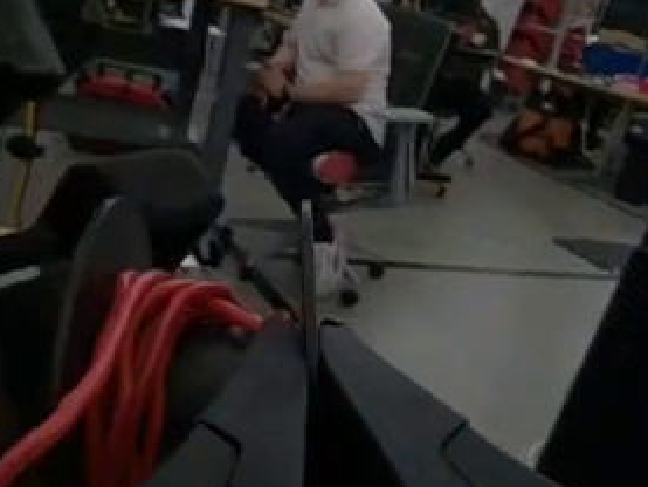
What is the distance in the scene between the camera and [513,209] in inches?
195.10

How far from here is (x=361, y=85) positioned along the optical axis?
253.4cm

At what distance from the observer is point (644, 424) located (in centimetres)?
85.5

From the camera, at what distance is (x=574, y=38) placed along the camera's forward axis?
563.3 cm

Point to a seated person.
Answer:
[326,64]

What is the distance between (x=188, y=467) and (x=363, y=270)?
128.60 inches

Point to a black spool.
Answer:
(92, 284)

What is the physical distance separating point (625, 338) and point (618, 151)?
16.756ft

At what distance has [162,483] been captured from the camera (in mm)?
61

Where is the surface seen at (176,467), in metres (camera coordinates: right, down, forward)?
(-0.013, 0.019, 0.064)

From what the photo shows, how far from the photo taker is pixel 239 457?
0.217ft

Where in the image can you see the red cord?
(141, 375)

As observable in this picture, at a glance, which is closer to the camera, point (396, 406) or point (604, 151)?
point (396, 406)

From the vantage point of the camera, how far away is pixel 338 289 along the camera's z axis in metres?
3.02

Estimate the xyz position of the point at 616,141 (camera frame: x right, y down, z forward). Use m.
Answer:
(2.032, -0.718, 5.607)

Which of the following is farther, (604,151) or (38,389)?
(604,151)

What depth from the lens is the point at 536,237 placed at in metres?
4.45

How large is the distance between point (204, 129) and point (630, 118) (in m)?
3.75

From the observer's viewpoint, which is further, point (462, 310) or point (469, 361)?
point (462, 310)

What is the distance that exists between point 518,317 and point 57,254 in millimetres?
3206
